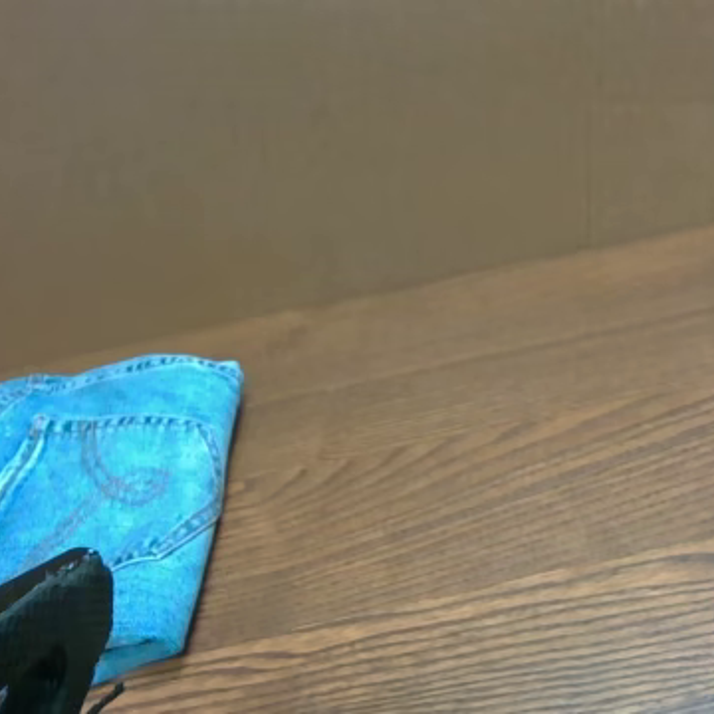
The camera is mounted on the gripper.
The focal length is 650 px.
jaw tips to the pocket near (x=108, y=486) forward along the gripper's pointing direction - 0.217 metres.
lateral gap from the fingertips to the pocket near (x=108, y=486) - Left 0.173 metres.
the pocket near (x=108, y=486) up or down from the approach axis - Down.
